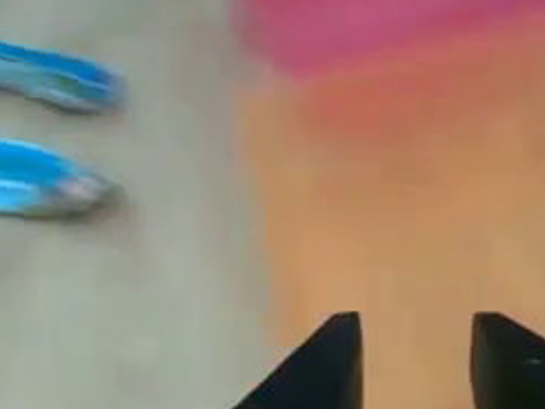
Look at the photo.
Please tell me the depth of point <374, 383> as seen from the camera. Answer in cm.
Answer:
About 31.6 cm.
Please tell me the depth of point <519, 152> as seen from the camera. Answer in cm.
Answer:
About 38.2 cm.
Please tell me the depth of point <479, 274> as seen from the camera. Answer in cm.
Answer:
About 34.0 cm.
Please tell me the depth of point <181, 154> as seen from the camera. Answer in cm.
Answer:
About 42.9 cm.
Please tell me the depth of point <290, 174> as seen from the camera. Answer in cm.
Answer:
About 40.4 cm.
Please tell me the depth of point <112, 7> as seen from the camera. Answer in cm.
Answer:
About 53.8 cm.
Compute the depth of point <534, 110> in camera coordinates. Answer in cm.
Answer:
That's 38.5 cm.
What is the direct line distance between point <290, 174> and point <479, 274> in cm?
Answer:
Straight line: 12.1 cm.
